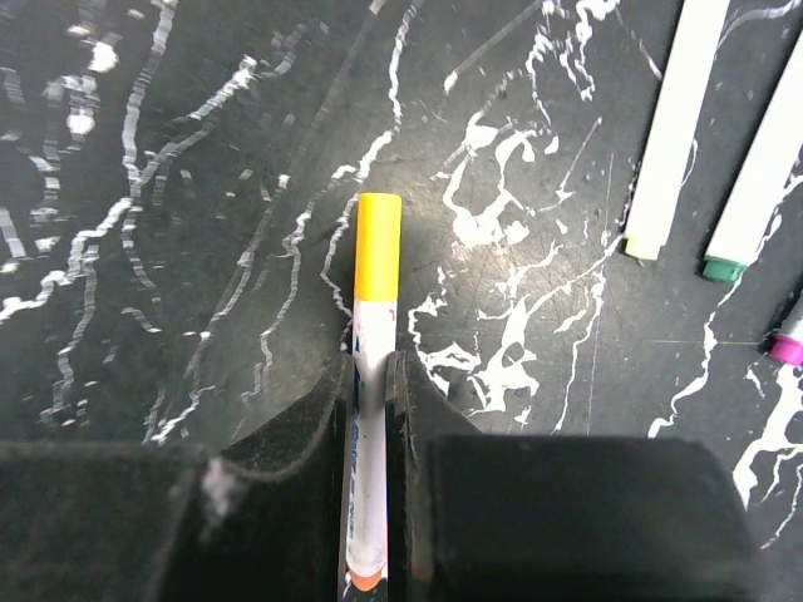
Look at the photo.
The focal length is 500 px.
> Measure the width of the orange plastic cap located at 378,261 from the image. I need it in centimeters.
1.2 centimeters
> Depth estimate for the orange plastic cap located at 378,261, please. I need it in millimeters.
136 millimeters
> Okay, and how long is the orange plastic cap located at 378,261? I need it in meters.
0.030 meters
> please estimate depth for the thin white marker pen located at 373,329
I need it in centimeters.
13.9 centimeters
